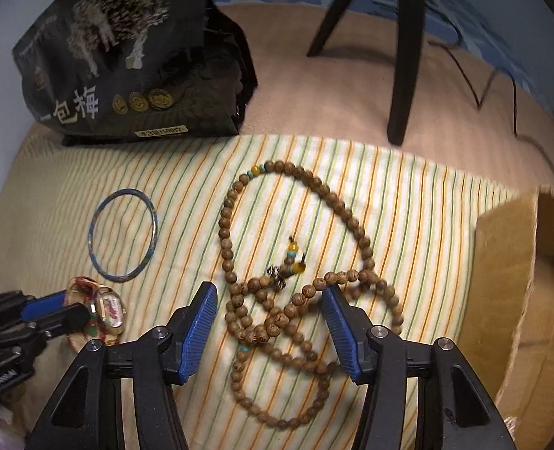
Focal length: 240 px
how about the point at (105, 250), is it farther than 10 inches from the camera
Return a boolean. false
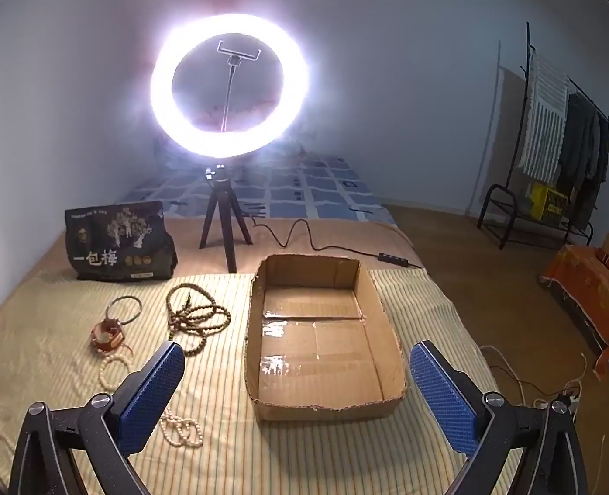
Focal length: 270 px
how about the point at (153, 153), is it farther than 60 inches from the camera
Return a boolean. false
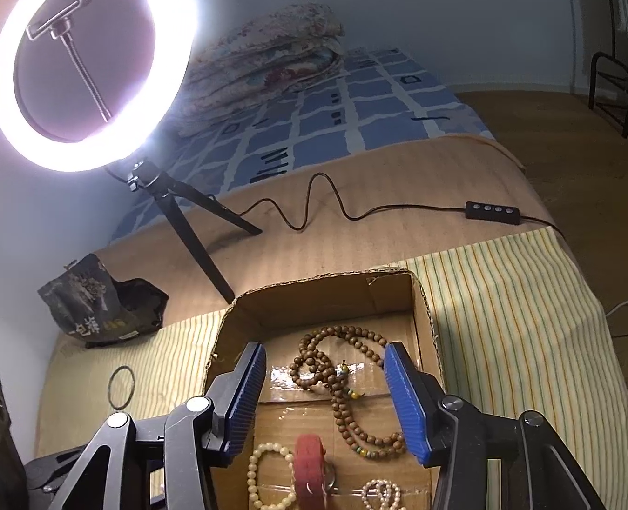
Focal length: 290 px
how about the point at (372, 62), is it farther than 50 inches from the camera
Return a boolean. false
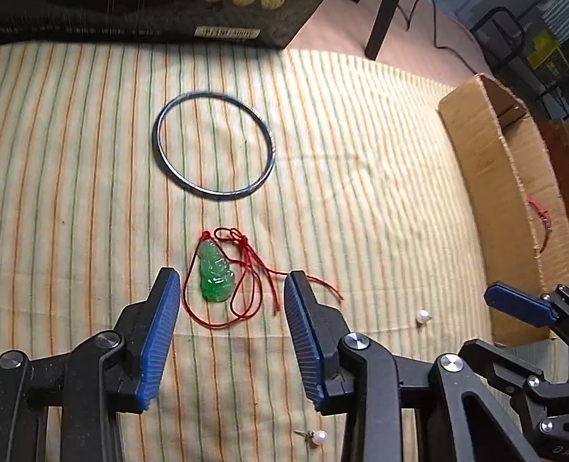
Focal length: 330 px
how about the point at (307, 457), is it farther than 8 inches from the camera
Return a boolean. false
